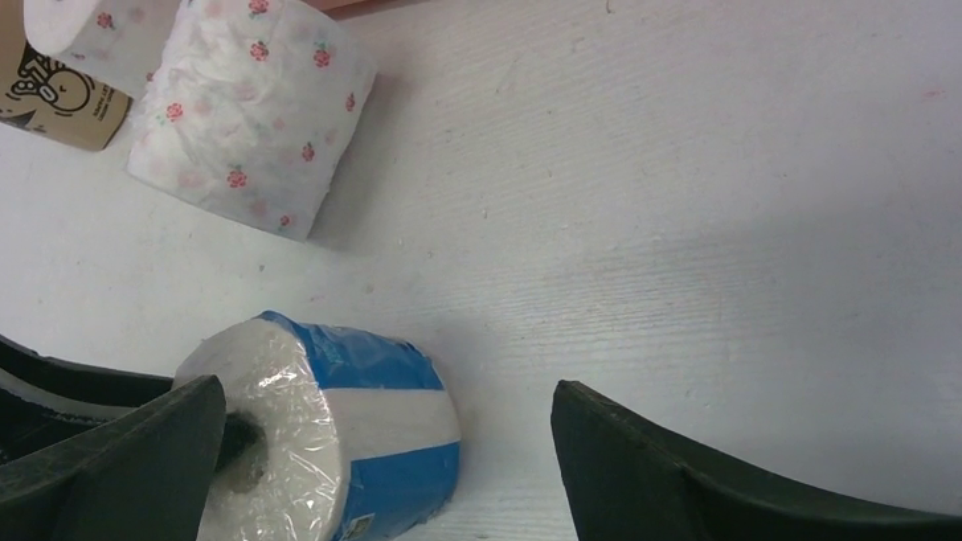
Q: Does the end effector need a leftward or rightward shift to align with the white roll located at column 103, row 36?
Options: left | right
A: left
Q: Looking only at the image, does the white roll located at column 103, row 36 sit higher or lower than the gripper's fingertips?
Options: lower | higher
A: higher
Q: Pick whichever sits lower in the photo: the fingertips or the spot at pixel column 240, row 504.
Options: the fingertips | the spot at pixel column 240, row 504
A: the spot at pixel column 240, row 504
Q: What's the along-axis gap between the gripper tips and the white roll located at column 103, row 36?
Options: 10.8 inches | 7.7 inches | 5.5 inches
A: 10.8 inches
